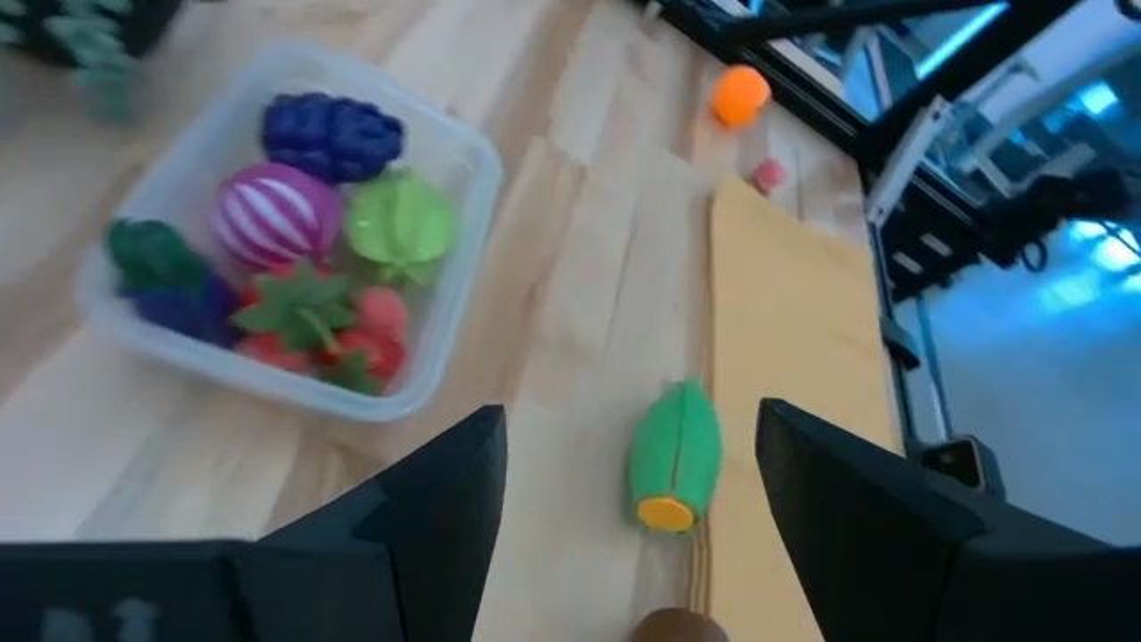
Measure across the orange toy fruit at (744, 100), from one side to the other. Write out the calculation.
Real span ≈ 4.7 cm
Opposite edges: (719, 82), (758, 110)
Span in the image = √((758 - 719)² + (110 - 82)²) = 48 px
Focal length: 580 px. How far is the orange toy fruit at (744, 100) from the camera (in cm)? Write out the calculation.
Distance = focal length · real span / span in the image = 580 · 4.7 / 48 = 56.8 cm
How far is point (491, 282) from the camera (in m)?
0.331
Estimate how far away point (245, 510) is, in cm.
21.9
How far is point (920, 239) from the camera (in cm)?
76.5
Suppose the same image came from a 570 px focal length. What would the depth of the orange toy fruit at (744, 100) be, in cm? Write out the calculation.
Distance = focal length · real span / span in the image = 570 · 4.7 / 48 = 55.8 cm
